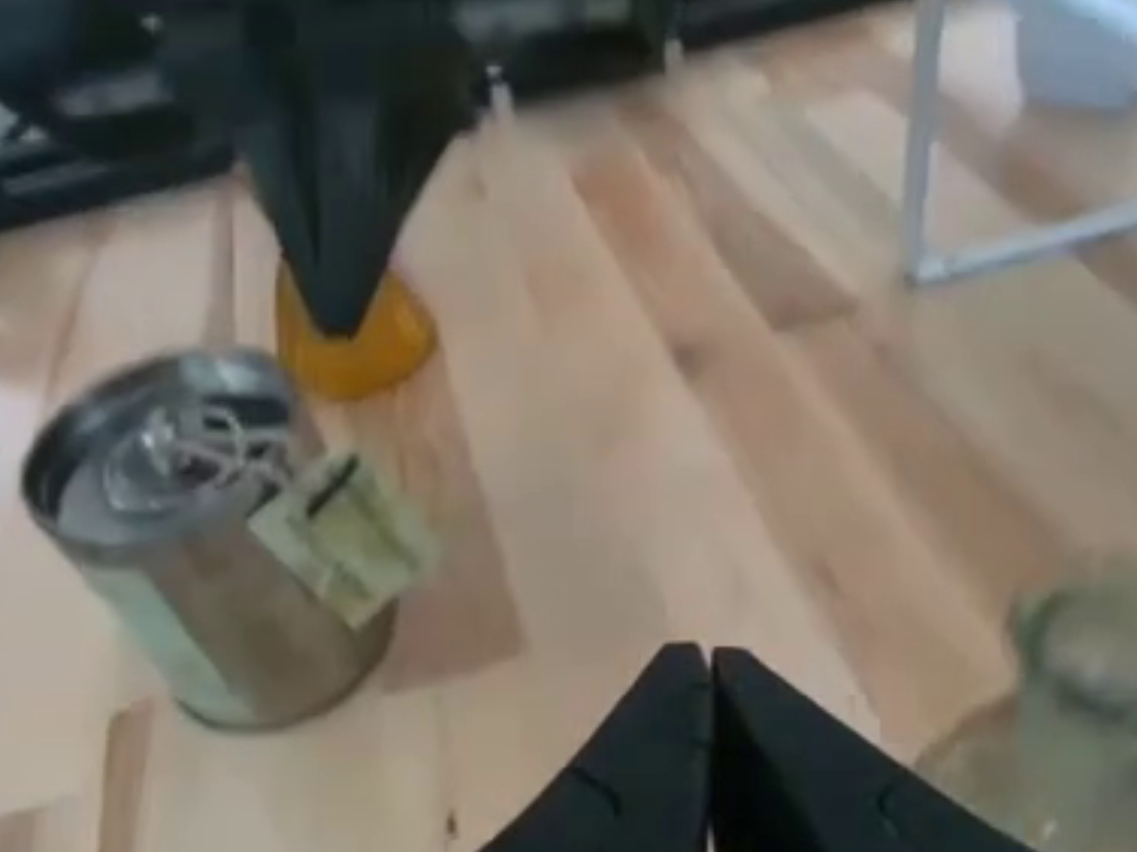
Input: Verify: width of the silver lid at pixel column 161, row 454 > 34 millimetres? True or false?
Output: true
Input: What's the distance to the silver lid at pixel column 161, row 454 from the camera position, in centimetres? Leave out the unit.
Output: 25.4
